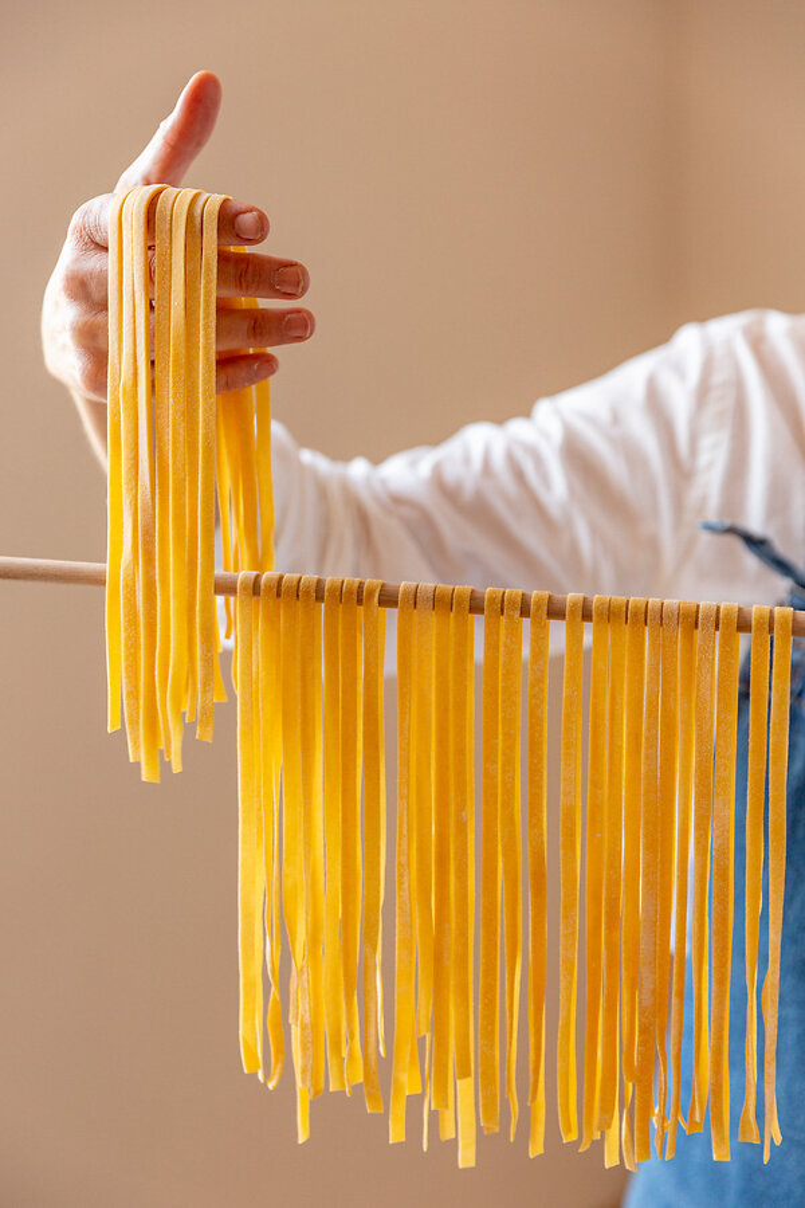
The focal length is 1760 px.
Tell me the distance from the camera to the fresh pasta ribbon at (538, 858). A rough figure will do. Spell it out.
seventy-three centimetres
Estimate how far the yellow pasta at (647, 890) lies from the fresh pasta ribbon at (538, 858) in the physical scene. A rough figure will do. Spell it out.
five centimetres
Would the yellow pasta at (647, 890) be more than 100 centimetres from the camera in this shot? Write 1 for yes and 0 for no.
0
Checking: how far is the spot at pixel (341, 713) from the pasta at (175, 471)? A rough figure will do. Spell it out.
twelve centimetres
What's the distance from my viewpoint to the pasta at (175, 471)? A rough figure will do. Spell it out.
sixty-nine centimetres
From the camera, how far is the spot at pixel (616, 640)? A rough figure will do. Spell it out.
seventy-one centimetres
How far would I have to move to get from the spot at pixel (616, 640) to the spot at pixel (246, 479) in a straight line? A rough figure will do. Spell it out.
eighteen centimetres
